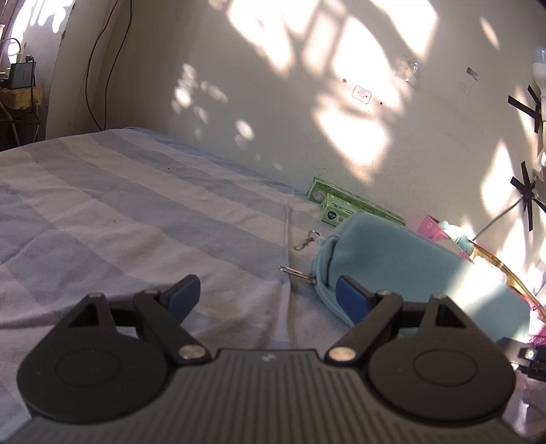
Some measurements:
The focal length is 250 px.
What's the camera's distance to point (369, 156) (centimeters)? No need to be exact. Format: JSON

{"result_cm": 44}

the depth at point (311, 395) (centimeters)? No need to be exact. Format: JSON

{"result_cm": 4}

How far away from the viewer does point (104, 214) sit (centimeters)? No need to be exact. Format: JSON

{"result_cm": 20}

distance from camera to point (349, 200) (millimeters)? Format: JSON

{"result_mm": 446}

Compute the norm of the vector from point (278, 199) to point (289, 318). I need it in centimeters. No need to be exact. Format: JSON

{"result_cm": 23}

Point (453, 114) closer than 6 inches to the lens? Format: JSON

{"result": false}

